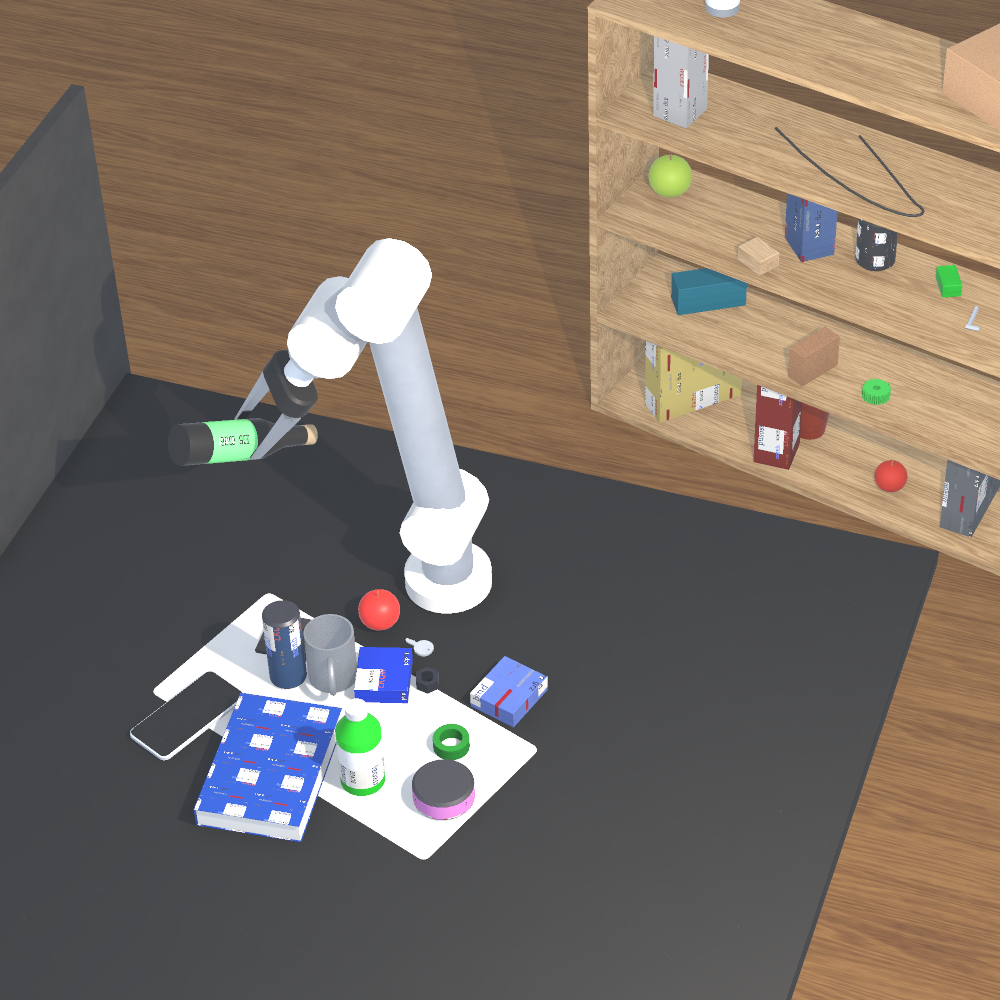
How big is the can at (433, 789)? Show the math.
Physical span ≈ 8.4 cm
Edges: (412, 789), (474, 789)
Apparent span = 474 − 412 = 62 px
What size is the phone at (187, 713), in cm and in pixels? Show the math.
Physical span ≈ 15.7 cm
Edges: (145, 747), (229, 682)
Apparent span = √((229 − 145)² + (747 − 682)²) = 106 px
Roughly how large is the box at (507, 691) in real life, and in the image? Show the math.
Physical span ≈ 9.1 cm
Edges: (487, 714), (529, 668)
Apparent span = √((529 − 487)² + (714 − 668)²) = 62 px
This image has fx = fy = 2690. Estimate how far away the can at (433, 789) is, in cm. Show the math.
Depth = focal length × physical span ÷ apparent span = 2690 × 8.4 ÷ 62 = 364.5 cm
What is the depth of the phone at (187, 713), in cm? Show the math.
Depth = focal length × physical span ÷ apparent span = 2690 × 15.7 ÷ 106 = 398.4 cm
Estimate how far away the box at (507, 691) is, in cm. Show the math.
Depth = focal length × physical span ÷ apparent span = 2690 × 9.1 ÷ 62 = 394.8 cm
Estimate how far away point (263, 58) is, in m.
6.131
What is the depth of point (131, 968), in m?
3.474
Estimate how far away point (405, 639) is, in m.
3.884
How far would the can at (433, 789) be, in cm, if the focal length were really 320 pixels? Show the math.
Depth = focal length × physical span ÷ apparent span = 320 × 8.4 ÷ 62 = 43.4 cm
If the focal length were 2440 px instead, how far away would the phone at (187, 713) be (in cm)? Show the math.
Depth = focal length × physical span ÷ apparent span = 2440 × 15.7 ÷ 106 = 361.4 cm
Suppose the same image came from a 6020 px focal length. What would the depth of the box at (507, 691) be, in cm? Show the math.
Depth = focal length × physical span ÷ apparent span = 6020 × 9.1 ÷ 62 = 883.6 cm
